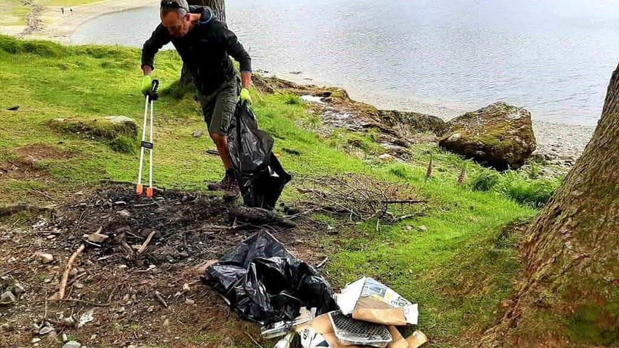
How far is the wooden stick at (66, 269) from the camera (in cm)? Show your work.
Opposite edges: (82, 244), (55, 300)
Physical size ≈ 42.2 cm
Size in pixels = √((82 - 55)² + (300 - 244)²) = 62 px
Focal length ≈ 480 px
Depth = focal length × physical size / size in pixels = 480 × 42.2 / 62 = 326.7 cm
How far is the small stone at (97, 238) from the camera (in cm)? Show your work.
Opposite edges: (83, 235), (106, 240)
Physical size ≈ 17.6 cm
Size in pixels = √((106 - 83)² + (240 - 235)²) = 24 px
Depth = focal length × physical size / size in pixels = 480 × 17.6 / 24 = 352.0 cm
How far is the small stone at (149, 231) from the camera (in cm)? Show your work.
Opposite edges: (139, 234), (159, 231)
Physical size ≈ 15.5 cm
Size in pixels = √((159 - 139)² + (234 - 231)²) = 20 px
Depth = focal length × physical size / size in pixels = 480 × 15.5 / 20 = 372.0 cm
